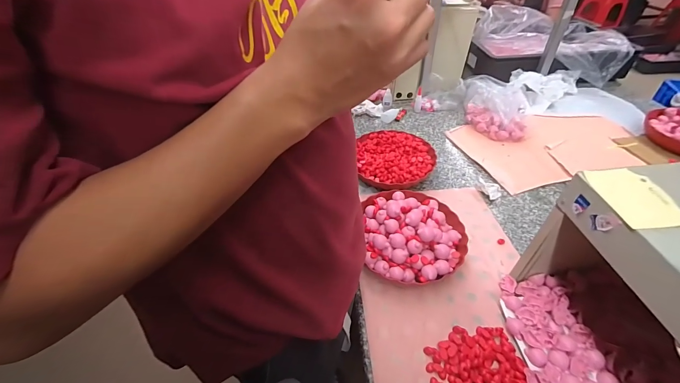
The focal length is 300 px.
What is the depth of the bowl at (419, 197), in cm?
63.8
